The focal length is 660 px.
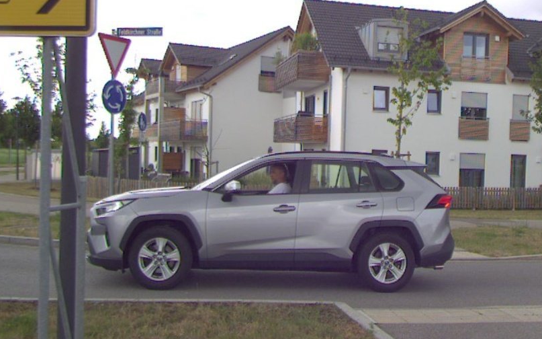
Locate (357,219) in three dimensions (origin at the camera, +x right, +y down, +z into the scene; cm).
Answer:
(105, 58, 790)

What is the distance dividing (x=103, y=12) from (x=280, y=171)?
5206 mm

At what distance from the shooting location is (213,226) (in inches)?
306

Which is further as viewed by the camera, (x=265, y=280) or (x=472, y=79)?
(x=472, y=79)

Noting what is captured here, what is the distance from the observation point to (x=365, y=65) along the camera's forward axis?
30.8 m

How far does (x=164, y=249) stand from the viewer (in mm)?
7734

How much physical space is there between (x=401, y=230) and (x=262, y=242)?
1698mm

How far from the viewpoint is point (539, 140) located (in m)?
32.6

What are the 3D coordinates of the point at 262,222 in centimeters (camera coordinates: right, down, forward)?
(-8, 60, 782)

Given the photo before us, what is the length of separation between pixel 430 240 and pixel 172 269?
3108mm

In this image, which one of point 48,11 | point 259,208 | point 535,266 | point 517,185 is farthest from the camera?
point 517,185

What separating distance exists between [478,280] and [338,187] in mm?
2333

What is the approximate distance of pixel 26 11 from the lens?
10.9 feet

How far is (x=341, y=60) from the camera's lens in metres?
29.9

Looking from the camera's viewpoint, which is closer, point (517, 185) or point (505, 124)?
point (517, 185)

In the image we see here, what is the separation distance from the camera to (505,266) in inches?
394

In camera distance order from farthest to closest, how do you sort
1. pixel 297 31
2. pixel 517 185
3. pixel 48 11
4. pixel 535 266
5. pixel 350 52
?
1. pixel 297 31
2. pixel 350 52
3. pixel 517 185
4. pixel 535 266
5. pixel 48 11

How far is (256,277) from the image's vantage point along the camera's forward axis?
329 inches

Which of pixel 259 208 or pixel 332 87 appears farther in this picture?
pixel 332 87

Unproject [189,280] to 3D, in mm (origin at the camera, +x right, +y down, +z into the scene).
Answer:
(-949, 1268, 7978)

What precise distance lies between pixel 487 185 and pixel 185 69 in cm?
2482

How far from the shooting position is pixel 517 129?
32313mm

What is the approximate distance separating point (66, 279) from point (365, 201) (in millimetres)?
3662
